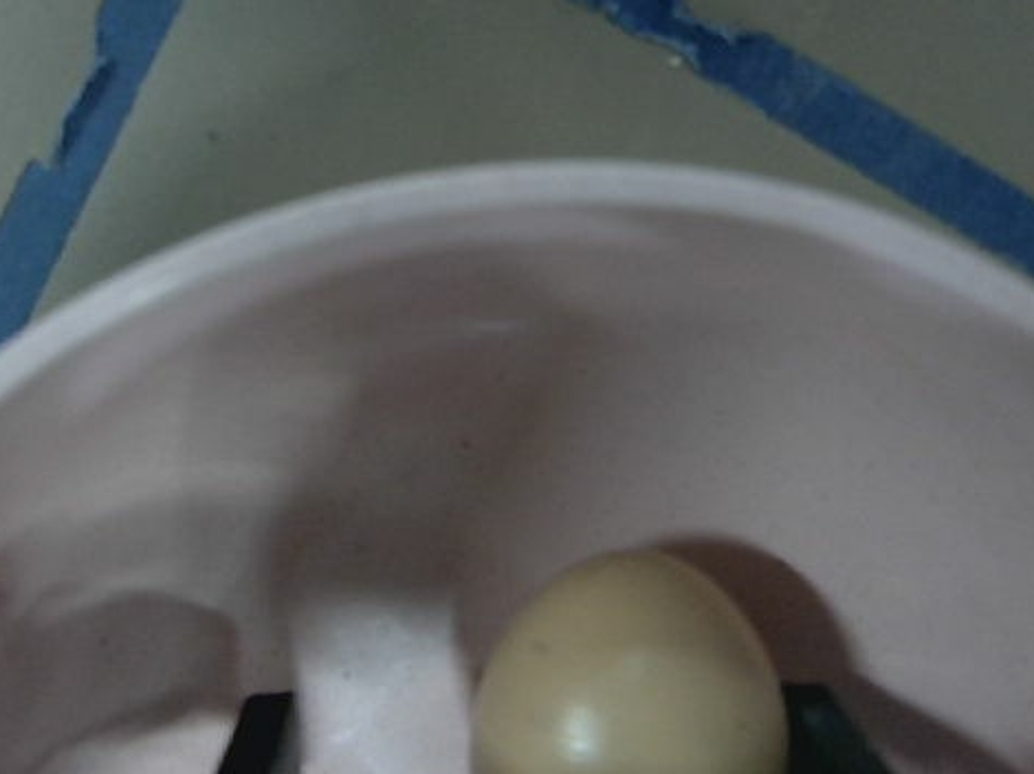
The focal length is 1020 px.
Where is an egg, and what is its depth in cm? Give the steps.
Location: (630, 737)
Edge pixels: (474, 723), (784, 723)
Size in the image = 784 − 474 = 310 px
Physical size ≈ 4.5 cm
Distance = focal length × physical size / size in the image = 1020 × 4.5 / 310 = 14.8 cm
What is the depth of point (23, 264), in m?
0.149
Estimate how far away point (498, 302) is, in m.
0.153
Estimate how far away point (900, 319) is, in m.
0.156
